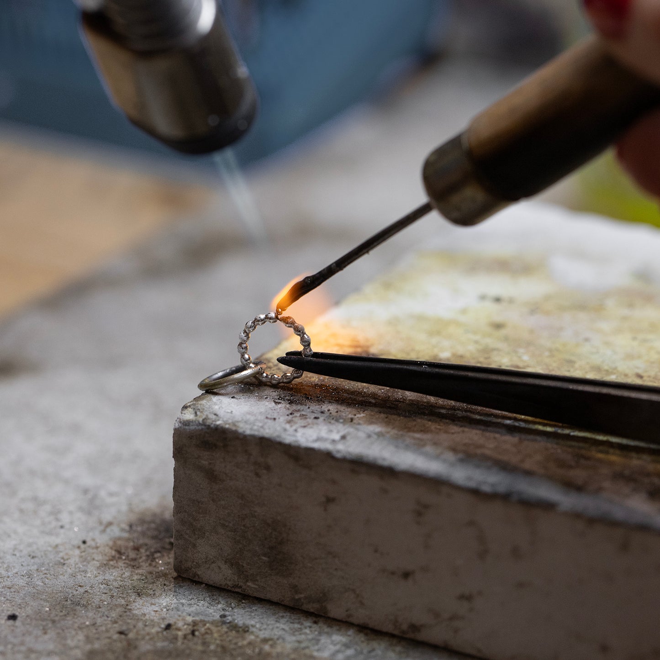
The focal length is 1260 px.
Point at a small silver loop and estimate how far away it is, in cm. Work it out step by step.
Position in the image: (229, 377)
Edge pixels: (197, 387), (261, 367)
Size in the image = √((261 − 197)² + (387 − 367)²) = 67 px
Real size ≈ 1.7 cm
Distance from the camera = focal length × real size / size in the image = 1260 × 1.7 / 67 = 32.0 cm
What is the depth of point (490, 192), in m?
0.284
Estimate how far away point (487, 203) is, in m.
0.287
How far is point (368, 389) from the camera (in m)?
0.325
